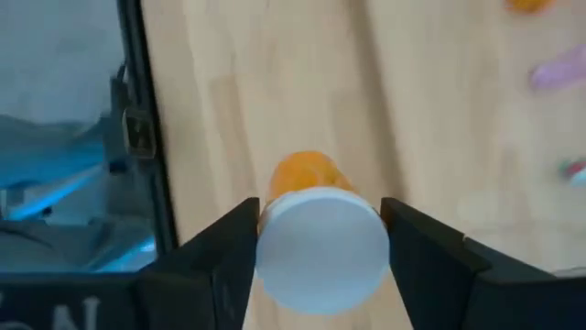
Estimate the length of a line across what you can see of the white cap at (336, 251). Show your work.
Real size ~ 4.2 cm
Edges: (256, 251), (389, 251)
Apparent size = 389 - 256 = 133 px
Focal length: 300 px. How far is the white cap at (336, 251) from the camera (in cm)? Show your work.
Distance = focal length * real size / apparent size = 300 * 4.2 / 133 = 9.5 cm
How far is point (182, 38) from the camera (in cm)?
33.7
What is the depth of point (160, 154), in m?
0.34
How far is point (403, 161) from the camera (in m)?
0.27
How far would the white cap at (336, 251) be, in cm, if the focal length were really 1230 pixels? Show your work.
Distance = focal length * real size / apparent size = 1230 * 4.2 / 133 = 38.8 cm
